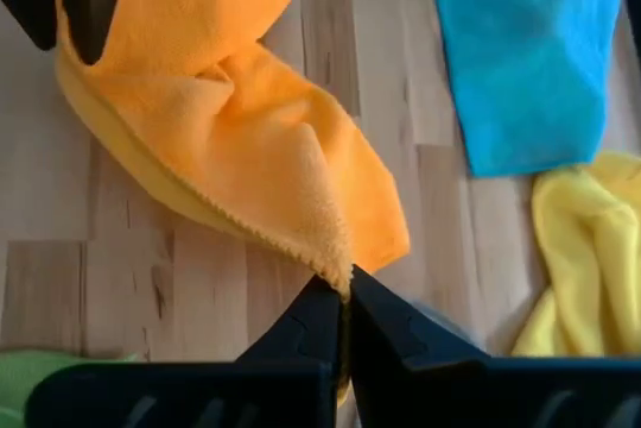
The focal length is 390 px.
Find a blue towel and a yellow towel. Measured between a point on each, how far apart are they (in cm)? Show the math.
Blue towel: pixel (527, 45), depth ≈ 31.1 cm
Yellow towel: pixel (605, 226), depth ≈ 30.3 cm
Offset across the image ≈ 15.8 cm
Depth offset = 31.1 − 30.3 = 0.8 cm
Distance = √(offset across the image² + depth offset²) = √(15.8² + 0.8²) = 15.8 cm
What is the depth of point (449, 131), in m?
0.313
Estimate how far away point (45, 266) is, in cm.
21.4
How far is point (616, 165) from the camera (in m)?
0.324
